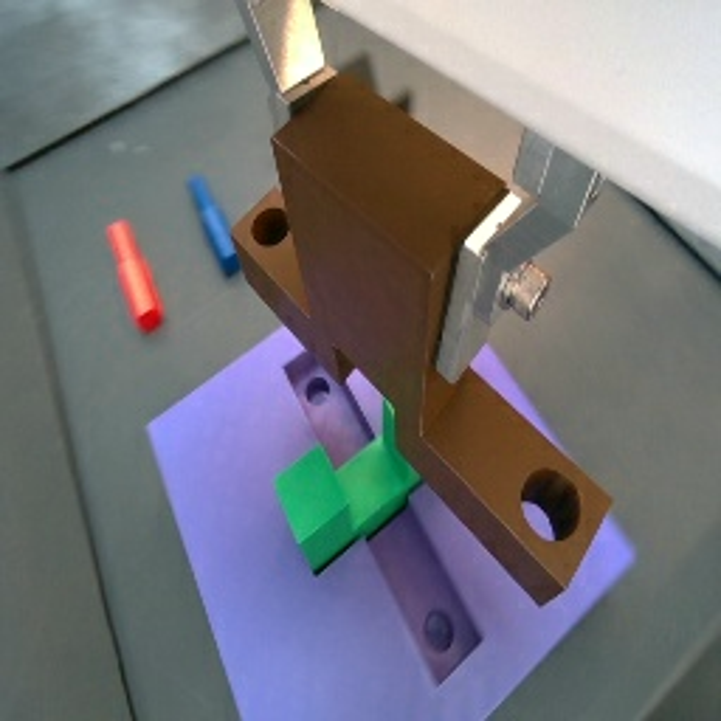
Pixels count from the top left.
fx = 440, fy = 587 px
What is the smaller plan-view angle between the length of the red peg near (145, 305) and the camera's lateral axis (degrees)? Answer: ~56 deg
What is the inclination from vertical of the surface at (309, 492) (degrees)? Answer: ~89 deg
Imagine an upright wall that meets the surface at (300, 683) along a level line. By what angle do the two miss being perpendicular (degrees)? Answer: ~1 deg
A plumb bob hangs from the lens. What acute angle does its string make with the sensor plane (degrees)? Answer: ~60 deg
